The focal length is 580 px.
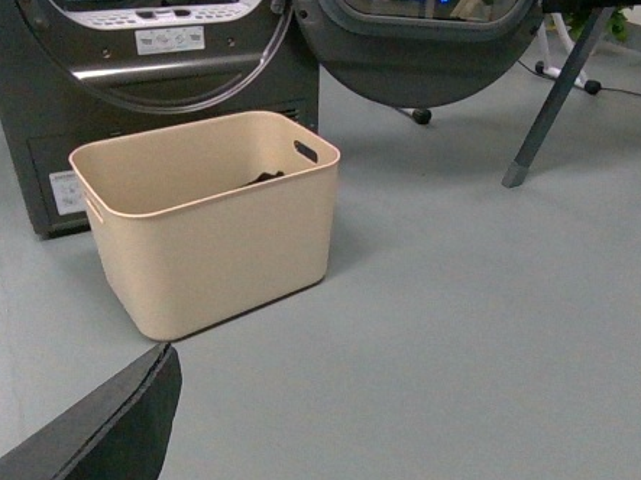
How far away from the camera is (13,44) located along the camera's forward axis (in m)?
0.966

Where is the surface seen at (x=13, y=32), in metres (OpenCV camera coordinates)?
(-0.488, -0.331, 0.959)

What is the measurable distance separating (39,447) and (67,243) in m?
1.164

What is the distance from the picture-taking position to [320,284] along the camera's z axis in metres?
1.052

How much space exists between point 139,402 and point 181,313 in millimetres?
844

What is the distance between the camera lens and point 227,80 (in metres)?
1.144

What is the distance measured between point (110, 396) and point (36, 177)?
1.112 metres

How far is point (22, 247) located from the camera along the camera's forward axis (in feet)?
3.713

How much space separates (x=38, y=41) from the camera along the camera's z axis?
3.216ft

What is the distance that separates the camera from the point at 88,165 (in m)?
0.974

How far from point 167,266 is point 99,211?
0.122m

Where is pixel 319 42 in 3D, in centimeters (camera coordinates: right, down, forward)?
(-0.1, -38.1, 113.0)

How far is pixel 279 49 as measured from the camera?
3.803 ft

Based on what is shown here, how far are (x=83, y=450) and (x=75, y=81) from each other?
3.526 ft

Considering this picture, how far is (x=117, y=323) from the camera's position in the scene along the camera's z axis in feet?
3.122

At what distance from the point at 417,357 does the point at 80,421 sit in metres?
0.839

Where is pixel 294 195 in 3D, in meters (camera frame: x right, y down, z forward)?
(-0.039, -0.068, 0.913)

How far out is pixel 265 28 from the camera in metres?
1.136
